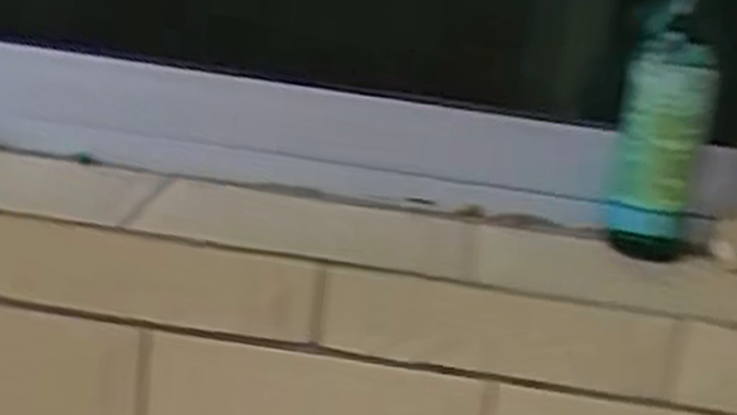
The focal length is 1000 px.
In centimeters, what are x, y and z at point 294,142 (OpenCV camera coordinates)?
(-4.9, -4.3, 66.9)

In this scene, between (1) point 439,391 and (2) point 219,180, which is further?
(2) point 219,180

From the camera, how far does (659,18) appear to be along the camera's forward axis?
623mm

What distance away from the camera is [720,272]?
2.055 ft

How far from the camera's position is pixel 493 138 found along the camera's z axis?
675mm

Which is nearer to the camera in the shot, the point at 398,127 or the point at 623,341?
the point at 623,341

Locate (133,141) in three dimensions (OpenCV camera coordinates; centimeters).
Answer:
(-15.7, -4.4, 67.5)

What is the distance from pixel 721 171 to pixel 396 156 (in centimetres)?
21.5

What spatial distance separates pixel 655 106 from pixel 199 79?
294 mm

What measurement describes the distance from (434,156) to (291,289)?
165 millimetres

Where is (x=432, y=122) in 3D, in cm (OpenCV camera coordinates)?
(4.3, -5.7, 67.5)

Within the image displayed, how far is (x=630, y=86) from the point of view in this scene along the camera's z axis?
65.9 cm

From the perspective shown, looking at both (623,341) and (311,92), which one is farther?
(311,92)

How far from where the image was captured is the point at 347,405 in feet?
1.915

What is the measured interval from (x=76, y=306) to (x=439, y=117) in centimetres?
26.3

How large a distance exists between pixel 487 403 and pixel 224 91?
0.268m

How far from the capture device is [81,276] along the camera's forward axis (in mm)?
576

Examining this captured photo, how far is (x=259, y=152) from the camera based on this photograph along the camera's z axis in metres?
0.678

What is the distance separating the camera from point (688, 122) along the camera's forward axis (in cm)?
62.9

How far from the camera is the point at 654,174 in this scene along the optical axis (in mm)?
617

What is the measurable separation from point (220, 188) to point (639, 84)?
0.283 m
